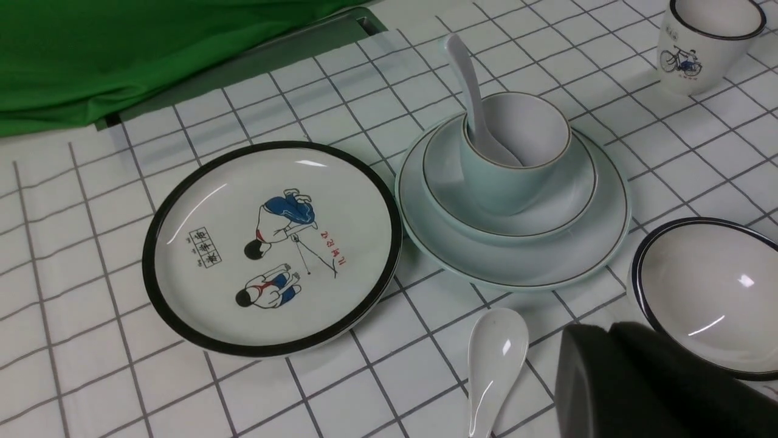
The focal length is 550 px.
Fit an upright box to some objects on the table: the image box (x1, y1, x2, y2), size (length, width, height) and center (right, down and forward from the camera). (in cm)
- white plate with black rim: [142, 141, 402, 357], [18.0, 17.8, 2.2], [-8.4, 1.9, 41.2] cm

